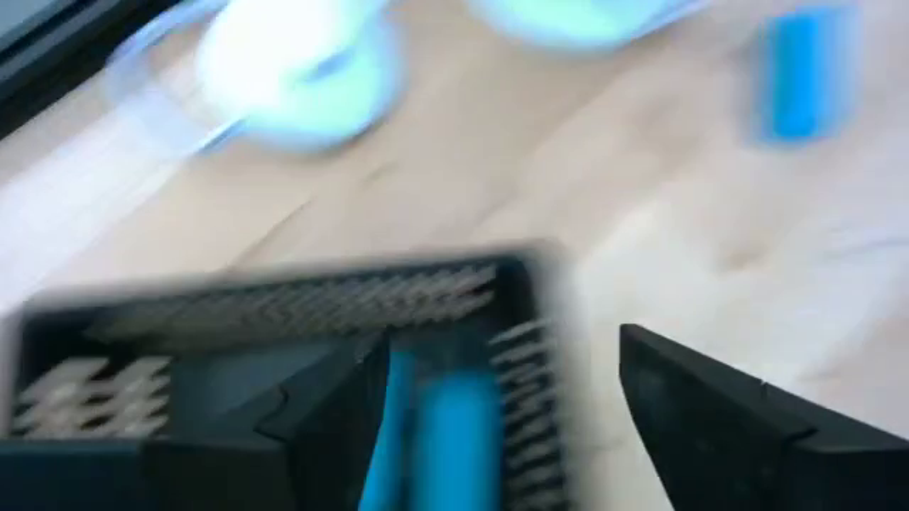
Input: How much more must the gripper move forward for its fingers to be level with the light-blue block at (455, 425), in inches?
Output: approx. 1.1 inches
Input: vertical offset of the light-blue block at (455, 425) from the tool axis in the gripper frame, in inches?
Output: 1.9 inches down
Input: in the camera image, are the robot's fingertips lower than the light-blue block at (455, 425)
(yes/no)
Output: no
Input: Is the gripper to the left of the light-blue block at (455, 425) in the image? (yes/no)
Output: no
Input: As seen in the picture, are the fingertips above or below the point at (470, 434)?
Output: above
